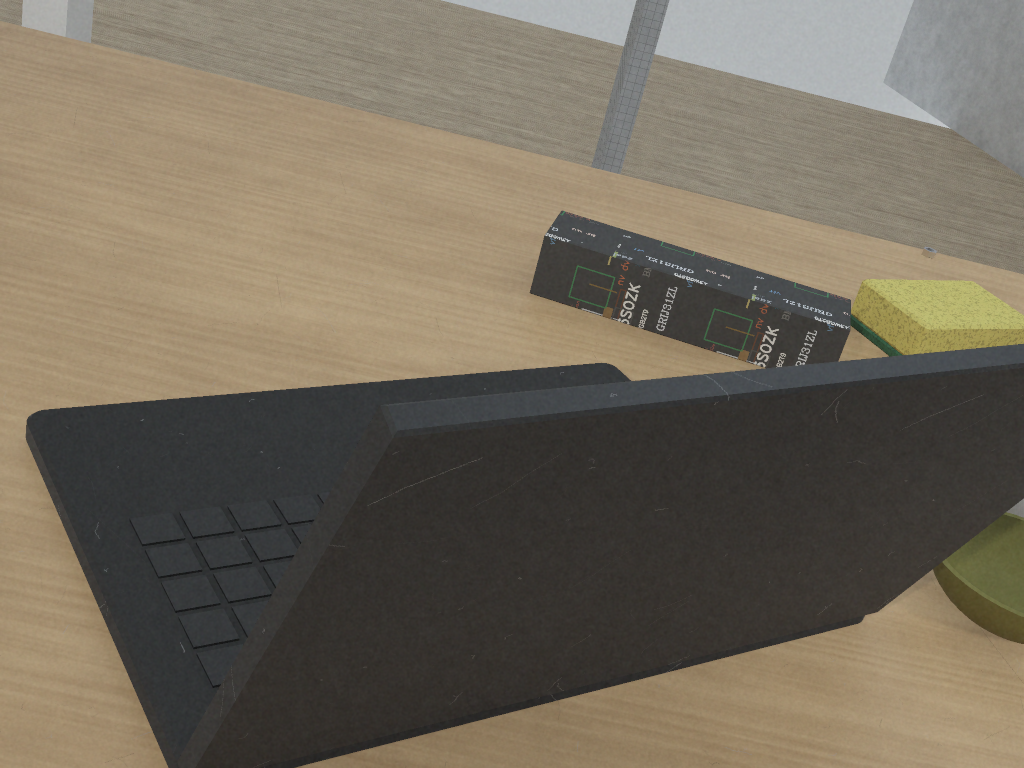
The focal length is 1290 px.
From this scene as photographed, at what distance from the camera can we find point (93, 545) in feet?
1.521

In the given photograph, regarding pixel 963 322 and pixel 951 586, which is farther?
pixel 963 322

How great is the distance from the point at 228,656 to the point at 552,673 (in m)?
0.108

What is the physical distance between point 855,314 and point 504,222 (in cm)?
23.8

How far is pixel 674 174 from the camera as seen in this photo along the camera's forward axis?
3797 millimetres

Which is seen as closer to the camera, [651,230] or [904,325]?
[904,325]

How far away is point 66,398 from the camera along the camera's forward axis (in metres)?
0.563

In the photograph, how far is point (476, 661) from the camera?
393mm

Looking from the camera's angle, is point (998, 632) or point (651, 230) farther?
point (651, 230)

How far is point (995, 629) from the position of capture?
21.67 inches

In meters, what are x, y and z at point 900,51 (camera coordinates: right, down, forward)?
(1.656, -1.418, 5.507)

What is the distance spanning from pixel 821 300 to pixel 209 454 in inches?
15.45

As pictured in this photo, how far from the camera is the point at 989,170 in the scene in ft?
15.404

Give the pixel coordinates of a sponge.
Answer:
(933, 316)

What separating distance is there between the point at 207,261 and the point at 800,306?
337 millimetres

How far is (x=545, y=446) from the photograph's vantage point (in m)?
0.285

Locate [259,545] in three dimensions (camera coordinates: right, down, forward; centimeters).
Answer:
(-9.5, 6.0, 48.4)

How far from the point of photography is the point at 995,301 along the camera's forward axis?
851 millimetres
